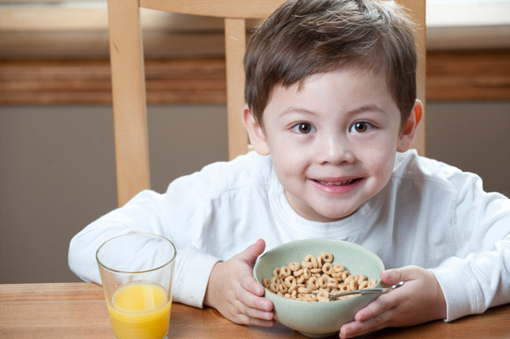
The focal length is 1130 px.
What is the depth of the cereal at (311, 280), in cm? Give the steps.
Edge pixels: (259, 281), (378, 283)
Physical size ≈ 9.8 cm
Size in the image = sqrt((378 - 259)^2 + (283 - 281)^2) = 119 px
Depth = focal length * physical size / size in the image = 1130 * 9.8 / 119 = 93.1 cm
